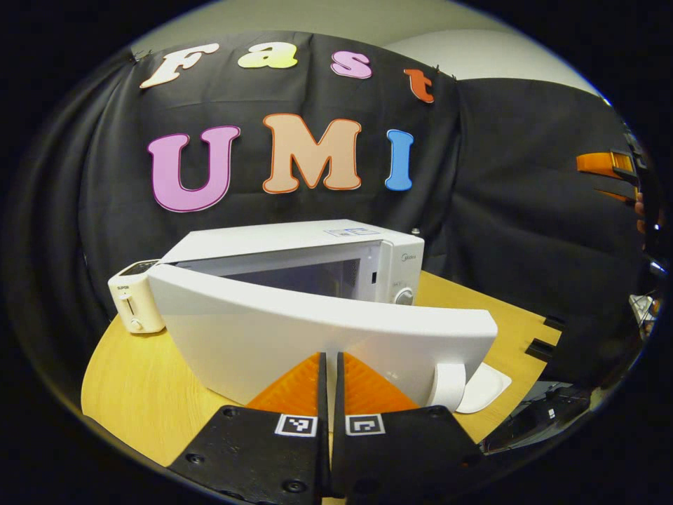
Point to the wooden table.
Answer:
(130, 385)

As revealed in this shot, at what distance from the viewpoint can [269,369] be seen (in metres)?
0.169

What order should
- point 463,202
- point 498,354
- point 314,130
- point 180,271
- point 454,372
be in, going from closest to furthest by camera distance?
point 454,372 < point 180,271 < point 498,354 < point 314,130 < point 463,202

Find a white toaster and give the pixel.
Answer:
(134,305)

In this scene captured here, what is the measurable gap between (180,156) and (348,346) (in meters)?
0.710

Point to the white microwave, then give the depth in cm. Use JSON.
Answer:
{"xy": [306, 241], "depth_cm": 32.1}

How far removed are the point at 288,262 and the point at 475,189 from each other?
40.44 inches

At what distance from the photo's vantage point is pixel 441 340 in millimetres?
121

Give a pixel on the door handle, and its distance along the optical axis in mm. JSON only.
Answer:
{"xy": [446, 385], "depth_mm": 109}

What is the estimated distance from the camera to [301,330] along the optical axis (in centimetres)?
14.1

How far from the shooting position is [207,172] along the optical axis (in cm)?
54.3

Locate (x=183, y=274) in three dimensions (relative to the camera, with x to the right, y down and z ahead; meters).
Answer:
(-0.147, 0.023, 0.178)

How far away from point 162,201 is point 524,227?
139.1 centimetres

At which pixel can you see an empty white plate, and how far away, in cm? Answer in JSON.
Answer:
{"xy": [484, 388], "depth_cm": 23.2}

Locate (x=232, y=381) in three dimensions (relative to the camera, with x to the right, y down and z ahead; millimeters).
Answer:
(-122, 172, 201)

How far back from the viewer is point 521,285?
2.612 feet

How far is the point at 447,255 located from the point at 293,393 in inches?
46.78

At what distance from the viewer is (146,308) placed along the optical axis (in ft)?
1.133

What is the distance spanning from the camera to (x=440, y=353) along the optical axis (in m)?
0.124

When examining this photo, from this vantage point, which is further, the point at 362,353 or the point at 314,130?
the point at 314,130

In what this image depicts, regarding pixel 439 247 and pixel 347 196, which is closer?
pixel 347 196

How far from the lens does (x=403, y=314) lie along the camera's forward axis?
5.40 inches
